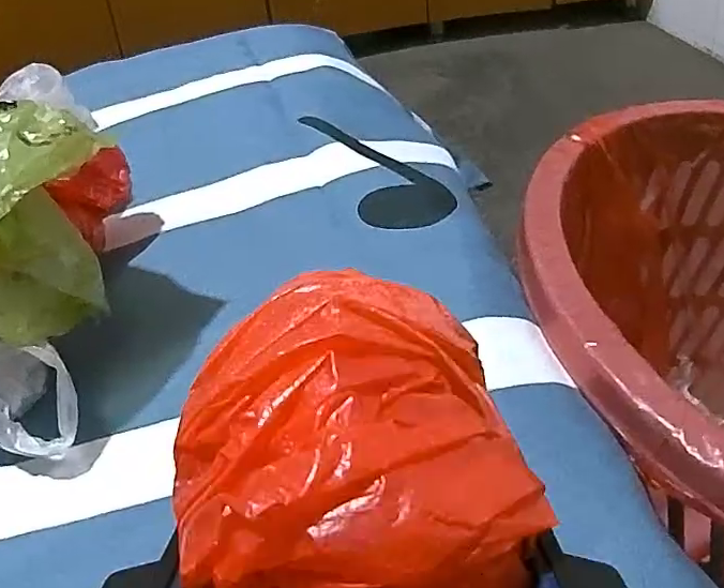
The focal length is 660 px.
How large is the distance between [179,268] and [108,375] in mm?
55

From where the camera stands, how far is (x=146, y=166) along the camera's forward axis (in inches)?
12.33

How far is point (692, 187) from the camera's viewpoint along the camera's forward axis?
332 millimetres

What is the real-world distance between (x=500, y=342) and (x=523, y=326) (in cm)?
1.2

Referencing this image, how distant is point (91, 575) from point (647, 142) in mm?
307

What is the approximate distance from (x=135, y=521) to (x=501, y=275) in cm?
14.0

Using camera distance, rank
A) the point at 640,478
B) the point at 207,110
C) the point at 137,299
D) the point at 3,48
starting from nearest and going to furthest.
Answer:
1. the point at 640,478
2. the point at 137,299
3. the point at 207,110
4. the point at 3,48

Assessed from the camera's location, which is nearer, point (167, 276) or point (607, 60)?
point (167, 276)

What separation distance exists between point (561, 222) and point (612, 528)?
4.86 inches

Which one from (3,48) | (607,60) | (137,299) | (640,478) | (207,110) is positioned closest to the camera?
(640,478)

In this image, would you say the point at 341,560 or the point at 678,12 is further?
the point at 678,12

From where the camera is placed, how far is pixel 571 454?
0.166 meters

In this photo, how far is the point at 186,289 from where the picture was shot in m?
0.235

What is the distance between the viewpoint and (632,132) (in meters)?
0.301

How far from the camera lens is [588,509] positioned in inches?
6.02

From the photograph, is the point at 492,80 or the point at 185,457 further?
the point at 492,80

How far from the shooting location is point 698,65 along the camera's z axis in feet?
5.083

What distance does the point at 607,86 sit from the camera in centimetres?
146.5

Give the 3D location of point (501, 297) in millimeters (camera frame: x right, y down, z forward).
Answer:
(45, 1, 212)

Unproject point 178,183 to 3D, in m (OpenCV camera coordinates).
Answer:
(-0.085, -0.052, 0.295)

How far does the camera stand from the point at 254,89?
36.5cm

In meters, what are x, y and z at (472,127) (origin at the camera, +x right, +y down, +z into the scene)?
(0.232, -0.351, 1.351)

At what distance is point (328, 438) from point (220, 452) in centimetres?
1.8
